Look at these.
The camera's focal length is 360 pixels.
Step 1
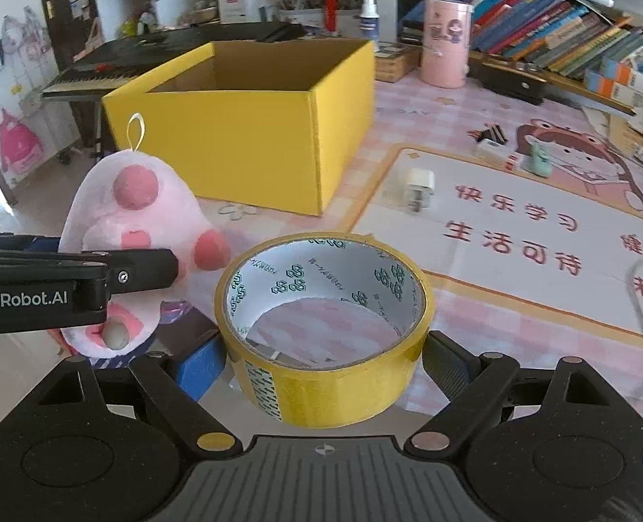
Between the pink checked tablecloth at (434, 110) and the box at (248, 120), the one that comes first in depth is the box.
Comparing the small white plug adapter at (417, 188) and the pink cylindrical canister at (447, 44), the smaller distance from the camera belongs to the small white plug adapter.
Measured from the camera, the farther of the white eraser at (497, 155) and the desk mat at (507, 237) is the white eraser.
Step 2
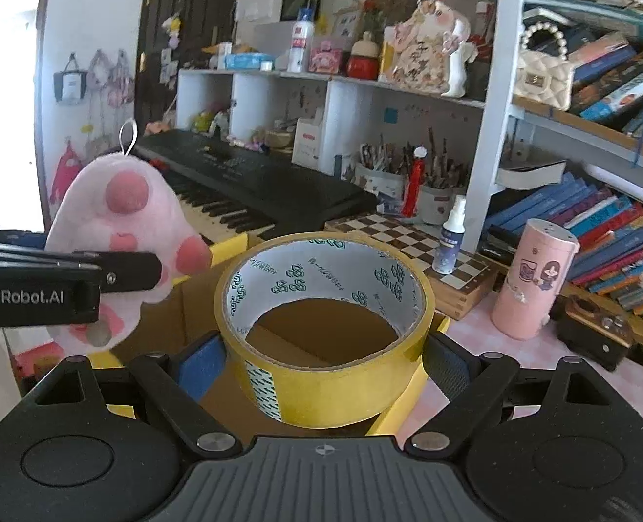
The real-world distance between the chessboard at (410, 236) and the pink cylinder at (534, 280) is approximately 0.256 m.
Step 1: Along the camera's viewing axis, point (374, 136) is 0.440 m out.
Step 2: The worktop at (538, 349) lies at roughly 0.456 m from the camera.
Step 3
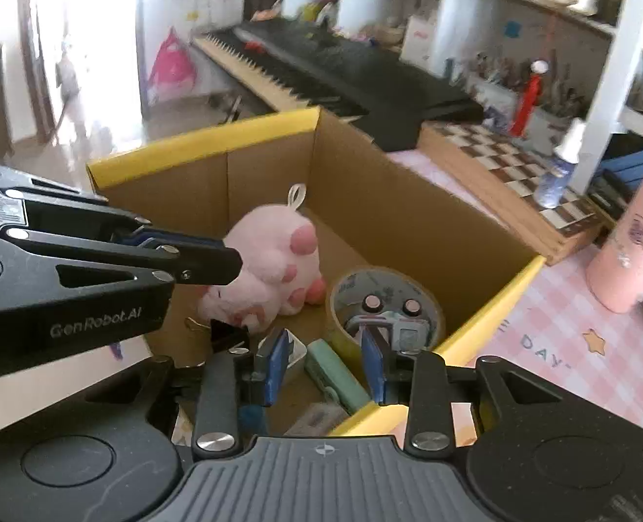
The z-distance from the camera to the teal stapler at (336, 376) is 0.242 m.
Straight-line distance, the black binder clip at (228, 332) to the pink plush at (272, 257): 0.059 m.
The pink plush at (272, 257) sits 0.248 m from the camera.
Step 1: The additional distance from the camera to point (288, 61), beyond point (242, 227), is 0.104 m.
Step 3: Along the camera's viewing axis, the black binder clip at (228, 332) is 0.231 m out.
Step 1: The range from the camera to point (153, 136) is 0.321 m.
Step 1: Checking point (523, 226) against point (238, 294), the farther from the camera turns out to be point (523, 226).
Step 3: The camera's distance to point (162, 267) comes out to 0.129 m.
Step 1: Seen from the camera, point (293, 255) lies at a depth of 0.160 m.
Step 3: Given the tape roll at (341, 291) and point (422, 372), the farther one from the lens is the tape roll at (341, 291).
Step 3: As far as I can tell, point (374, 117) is 0.544 m from the camera.
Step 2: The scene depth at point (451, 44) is 0.508 m.
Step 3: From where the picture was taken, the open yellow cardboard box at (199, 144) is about 0.266 m away.
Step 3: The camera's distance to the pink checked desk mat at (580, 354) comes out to 0.292 m.
